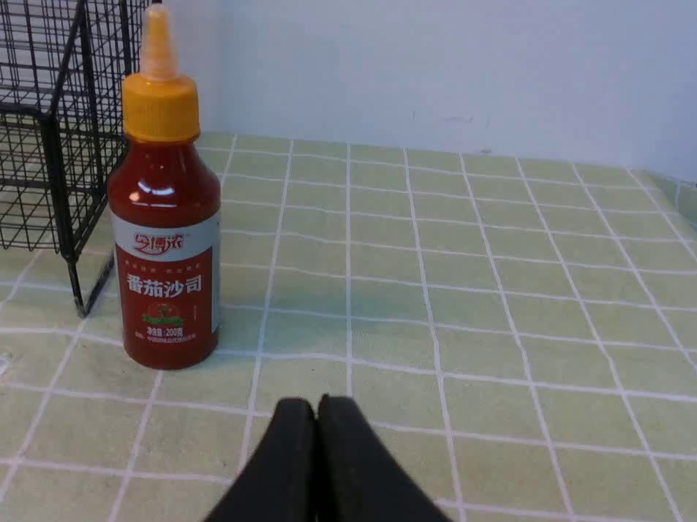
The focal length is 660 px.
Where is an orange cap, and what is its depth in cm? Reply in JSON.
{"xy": [159, 90], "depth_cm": 27.3}
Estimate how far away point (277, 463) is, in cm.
9.0
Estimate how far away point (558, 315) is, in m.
0.415
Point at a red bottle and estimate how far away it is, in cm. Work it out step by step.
Position in the image: (161, 183)
Opposite edges: (108, 186), (219, 186)
Apparent size = 219 - 108 = 111 px
Physical size ≈ 4.9 cm
Depth = focal length · physical size / apparent size = 660 · 4.9 / 111 = 29.1 cm
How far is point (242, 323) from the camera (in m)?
0.378
